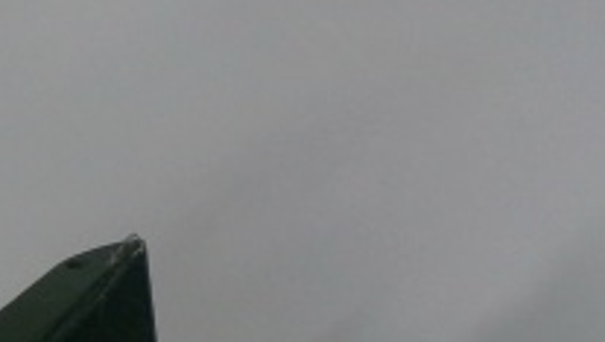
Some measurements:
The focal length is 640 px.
(1) What's the range from the camera to the surface at (45, 24)? Answer in centimetres.
Solution: 20.8
(2) Tell me: the surface at (89, 103) or the surface at (112, 340), which is nearer the camera?
Solution: surface at (112, 340)
(3) what is distance of the surface at (434, 249) to the camera
Answer in centimetres.
Solution: 13.8
(4) The surface at (65, 308) or the surface at (445, 54): which one is nearer the camera?
Solution: surface at (65, 308)
(5) Along the viewing direction, how far away is the surface at (328, 162)? Answer in centimetres.
Solution: 15.7
(6) how far apart the surface at (328, 162) and the surface at (434, 249)
Answer in centimetres.
Solution: 3.5
